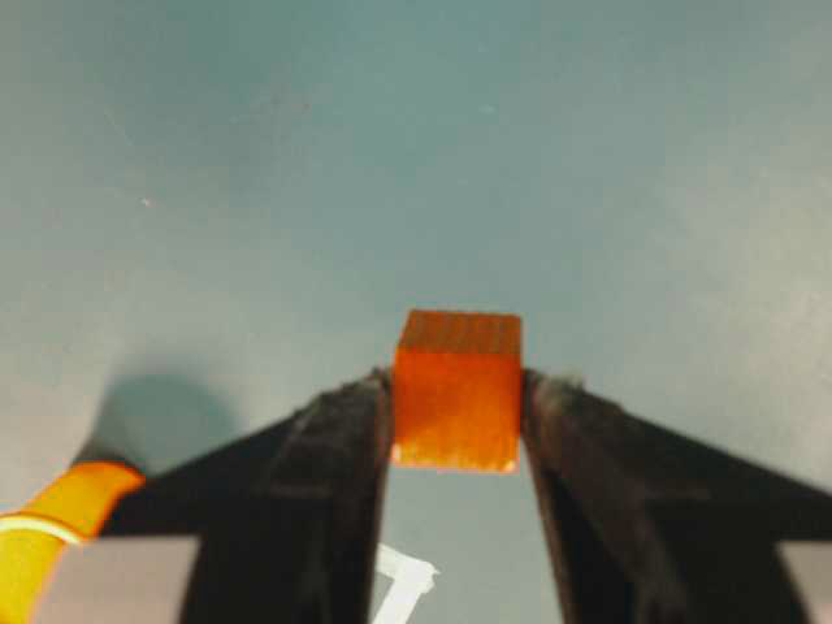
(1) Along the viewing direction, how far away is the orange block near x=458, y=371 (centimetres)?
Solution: The depth is 14 centimetres.
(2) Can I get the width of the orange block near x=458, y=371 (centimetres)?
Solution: Best guess: 2 centimetres.
